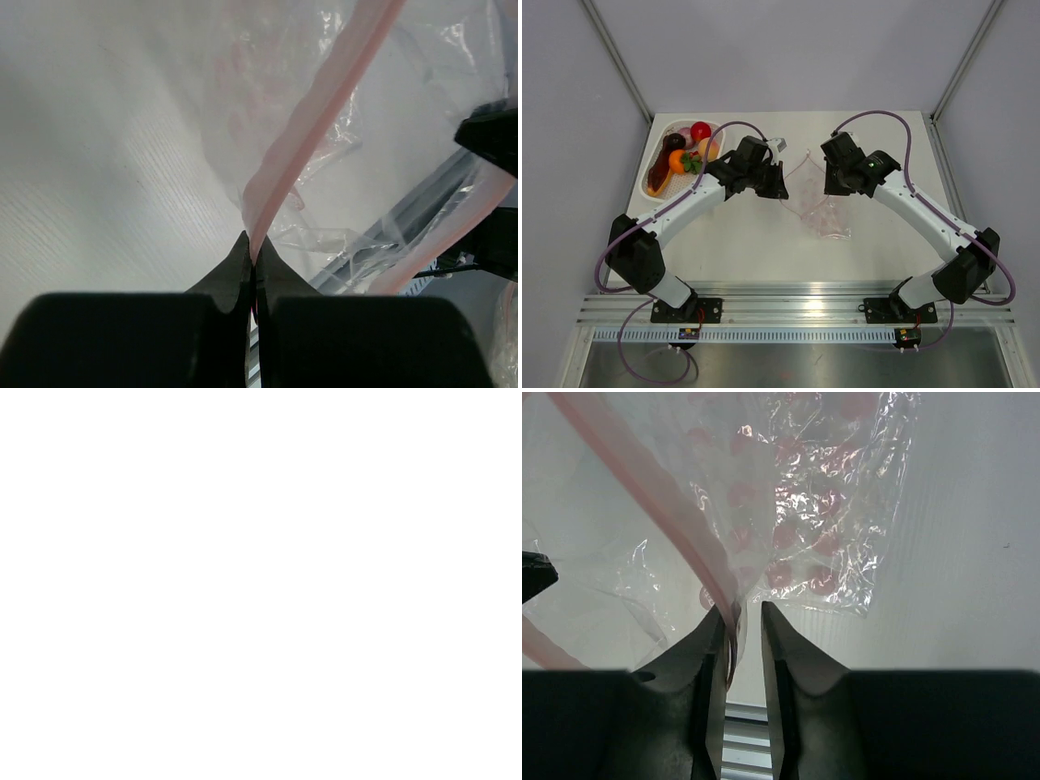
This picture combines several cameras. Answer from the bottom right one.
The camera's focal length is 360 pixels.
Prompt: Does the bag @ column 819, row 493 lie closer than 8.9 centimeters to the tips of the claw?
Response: no

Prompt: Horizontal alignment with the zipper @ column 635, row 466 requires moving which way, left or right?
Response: left

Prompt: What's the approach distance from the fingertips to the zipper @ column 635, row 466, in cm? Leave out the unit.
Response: 20.8

